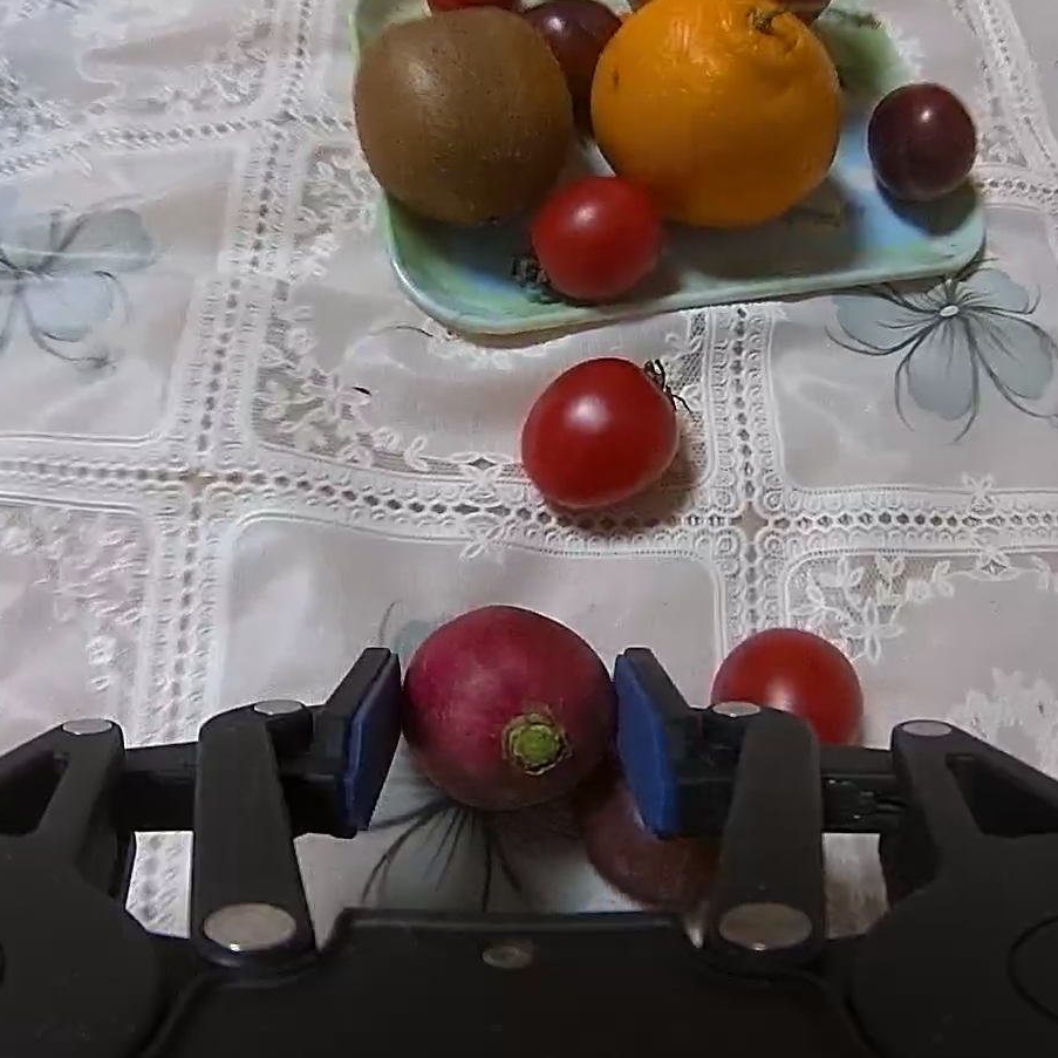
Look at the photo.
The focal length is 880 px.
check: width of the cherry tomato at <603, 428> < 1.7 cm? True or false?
false
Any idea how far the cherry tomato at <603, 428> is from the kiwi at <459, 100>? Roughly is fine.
9 cm
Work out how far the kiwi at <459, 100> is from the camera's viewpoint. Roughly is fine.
21 cm
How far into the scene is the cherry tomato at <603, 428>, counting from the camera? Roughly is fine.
20 cm
